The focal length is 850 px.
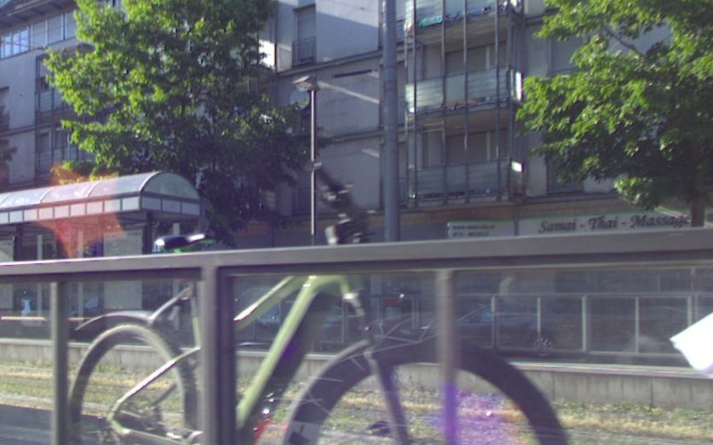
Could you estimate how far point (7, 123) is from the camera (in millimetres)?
41186

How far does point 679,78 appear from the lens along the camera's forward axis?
21016 mm

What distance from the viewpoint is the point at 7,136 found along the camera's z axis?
41.1 m

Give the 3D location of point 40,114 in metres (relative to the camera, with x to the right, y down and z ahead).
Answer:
(-14.67, -5.04, 37.91)

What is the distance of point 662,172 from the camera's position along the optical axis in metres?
22.1

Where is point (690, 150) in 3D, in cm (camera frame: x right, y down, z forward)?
(799, -166, 2357)

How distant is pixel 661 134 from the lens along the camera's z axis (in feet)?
78.9

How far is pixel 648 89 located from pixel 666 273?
9.38m

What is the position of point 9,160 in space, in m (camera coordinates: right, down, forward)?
(-15.78, -2.90, 36.85)

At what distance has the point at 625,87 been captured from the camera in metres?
20.5

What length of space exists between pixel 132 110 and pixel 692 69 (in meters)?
17.9

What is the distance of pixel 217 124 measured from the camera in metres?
30.1

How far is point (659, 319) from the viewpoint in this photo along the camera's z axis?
2705 centimetres

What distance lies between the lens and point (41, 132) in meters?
39.8

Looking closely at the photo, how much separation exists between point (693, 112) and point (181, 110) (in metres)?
15.7

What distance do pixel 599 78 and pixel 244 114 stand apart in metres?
13.7
